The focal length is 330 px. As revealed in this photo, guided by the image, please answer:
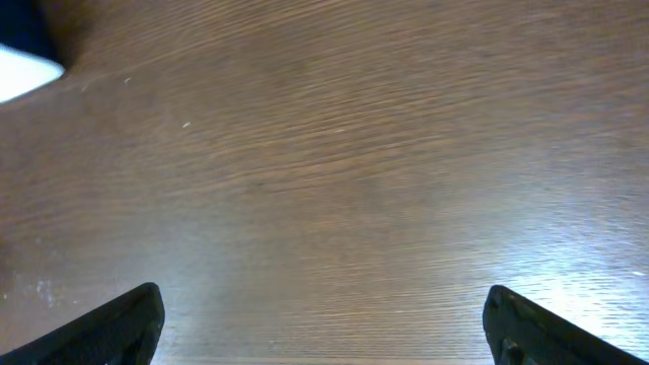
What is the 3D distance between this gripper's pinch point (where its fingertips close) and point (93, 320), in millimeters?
55

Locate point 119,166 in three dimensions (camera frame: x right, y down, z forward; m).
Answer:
(-0.156, -0.011, 0.253)

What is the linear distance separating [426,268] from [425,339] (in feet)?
0.182

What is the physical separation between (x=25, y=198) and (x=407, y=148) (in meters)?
0.318

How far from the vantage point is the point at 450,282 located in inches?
8.61

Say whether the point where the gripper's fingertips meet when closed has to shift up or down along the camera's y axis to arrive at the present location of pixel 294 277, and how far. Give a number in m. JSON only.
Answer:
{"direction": "down", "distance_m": 0.036}

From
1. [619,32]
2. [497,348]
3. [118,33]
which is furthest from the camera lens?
[118,33]

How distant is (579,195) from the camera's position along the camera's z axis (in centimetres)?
19.1

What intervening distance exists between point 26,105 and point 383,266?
11.85 inches

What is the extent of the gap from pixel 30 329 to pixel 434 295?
1.235 ft

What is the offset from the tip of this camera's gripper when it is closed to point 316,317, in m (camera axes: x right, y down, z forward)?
(-0.003, 0.068, 0.152)

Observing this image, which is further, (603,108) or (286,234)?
(286,234)

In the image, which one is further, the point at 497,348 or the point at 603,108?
the point at 603,108

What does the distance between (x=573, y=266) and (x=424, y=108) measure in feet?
0.438

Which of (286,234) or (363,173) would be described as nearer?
(363,173)

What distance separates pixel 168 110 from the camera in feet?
0.764

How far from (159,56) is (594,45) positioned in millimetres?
262

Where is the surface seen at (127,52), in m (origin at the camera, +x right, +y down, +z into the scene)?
(-0.136, -0.091, 0.229)

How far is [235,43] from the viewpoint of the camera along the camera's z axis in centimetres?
21.2

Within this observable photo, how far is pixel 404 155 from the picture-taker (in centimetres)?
20.6

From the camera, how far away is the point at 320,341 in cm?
25.1

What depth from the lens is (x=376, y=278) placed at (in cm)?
22.9

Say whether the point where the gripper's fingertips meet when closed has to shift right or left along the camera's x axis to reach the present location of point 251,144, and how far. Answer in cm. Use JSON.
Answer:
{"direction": "left", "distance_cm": 4.7}

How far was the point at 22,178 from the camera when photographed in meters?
0.275

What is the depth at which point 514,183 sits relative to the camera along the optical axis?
19.7 cm

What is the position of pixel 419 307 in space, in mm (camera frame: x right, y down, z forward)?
(68, 88, 228)

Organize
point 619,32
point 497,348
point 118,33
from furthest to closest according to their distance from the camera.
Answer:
point 118,33 > point 619,32 > point 497,348
